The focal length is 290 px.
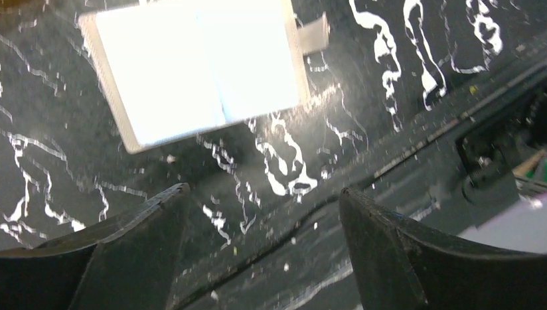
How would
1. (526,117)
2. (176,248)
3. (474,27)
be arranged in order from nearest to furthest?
(176,248) → (474,27) → (526,117)

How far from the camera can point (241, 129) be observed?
0.251 metres

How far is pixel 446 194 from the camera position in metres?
0.316

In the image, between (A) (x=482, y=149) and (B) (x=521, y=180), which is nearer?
(A) (x=482, y=149)

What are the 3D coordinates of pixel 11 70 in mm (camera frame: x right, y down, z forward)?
(-191, -62, 204)

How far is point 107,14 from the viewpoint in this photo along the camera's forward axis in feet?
0.641

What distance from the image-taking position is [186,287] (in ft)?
0.902

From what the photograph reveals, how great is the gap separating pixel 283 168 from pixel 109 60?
6.48 inches

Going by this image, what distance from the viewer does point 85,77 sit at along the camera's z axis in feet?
0.706

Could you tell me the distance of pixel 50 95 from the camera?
0.212 meters

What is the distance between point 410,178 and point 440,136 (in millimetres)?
53

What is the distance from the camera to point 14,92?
0.679 feet

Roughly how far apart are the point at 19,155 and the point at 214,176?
0.495 feet

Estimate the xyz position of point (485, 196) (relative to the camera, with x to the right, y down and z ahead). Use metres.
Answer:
(0.241, 0.048, 0.327)

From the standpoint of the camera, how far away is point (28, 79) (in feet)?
0.680

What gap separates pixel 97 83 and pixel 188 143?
0.082 metres

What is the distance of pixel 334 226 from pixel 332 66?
0.159 m

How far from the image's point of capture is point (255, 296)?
29.4 centimetres

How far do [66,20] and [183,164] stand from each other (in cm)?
13.6

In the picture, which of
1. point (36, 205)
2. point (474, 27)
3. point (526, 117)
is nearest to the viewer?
point (36, 205)

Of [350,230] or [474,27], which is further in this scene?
[474,27]

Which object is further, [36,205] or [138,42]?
[36,205]

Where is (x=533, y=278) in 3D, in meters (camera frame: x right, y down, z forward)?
(0.042, 0.020, 0.046)
